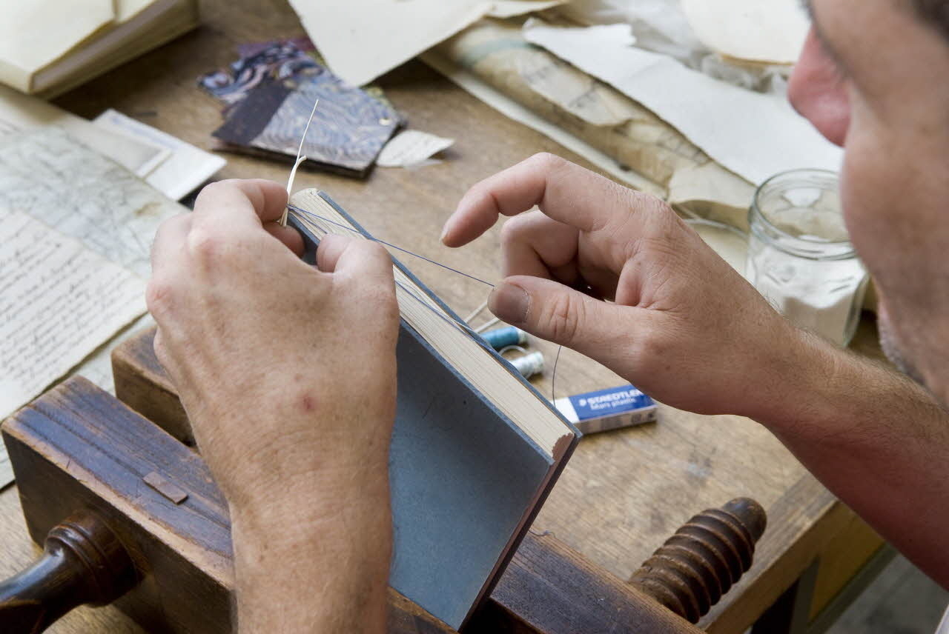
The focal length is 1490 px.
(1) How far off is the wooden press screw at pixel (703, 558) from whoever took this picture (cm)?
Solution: 76.4
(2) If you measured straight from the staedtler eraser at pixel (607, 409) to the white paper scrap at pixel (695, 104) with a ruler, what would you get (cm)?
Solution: 32.9
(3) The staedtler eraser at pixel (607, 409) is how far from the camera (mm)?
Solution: 904
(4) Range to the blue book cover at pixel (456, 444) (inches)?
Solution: 27.5
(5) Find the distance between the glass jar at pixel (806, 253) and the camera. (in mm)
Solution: 945
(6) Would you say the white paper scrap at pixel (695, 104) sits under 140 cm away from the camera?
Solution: yes
